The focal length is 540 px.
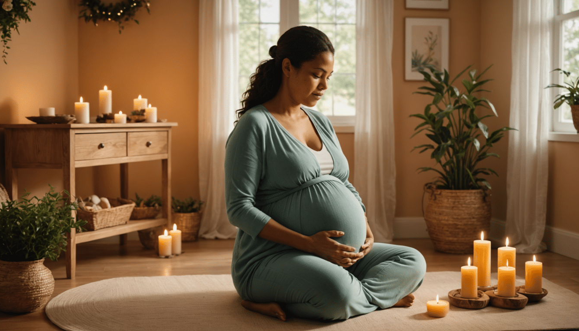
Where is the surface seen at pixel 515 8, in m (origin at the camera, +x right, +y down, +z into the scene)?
(1.50, -1.04, 3.57)

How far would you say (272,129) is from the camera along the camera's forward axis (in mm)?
2073

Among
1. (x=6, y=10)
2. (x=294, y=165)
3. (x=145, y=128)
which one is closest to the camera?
(x=294, y=165)

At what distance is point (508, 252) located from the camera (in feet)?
7.44

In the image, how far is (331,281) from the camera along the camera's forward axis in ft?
6.20

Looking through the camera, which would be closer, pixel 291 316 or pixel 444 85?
pixel 291 316

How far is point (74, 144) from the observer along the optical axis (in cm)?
281

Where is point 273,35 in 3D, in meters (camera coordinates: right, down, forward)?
(-0.12, -0.98, 4.07)

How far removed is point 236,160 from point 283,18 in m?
2.30

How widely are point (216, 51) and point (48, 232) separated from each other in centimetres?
206

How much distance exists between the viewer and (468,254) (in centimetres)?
348

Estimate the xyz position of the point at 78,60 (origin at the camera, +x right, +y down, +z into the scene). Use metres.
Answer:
(-1.51, -0.75, 3.87)

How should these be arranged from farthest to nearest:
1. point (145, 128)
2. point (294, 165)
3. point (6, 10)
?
point (145, 128)
point (6, 10)
point (294, 165)

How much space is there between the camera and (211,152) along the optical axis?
12.9ft

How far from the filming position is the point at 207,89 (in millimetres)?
3911

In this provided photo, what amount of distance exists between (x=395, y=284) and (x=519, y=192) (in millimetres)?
1810

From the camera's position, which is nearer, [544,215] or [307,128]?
[307,128]

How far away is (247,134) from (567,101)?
225cm

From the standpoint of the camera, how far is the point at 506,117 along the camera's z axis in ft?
12.6

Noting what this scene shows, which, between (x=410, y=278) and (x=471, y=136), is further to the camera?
(x=471, y=136)

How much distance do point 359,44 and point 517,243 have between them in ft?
5.77

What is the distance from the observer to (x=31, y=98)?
3.14 m

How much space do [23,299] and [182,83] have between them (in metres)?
2.17
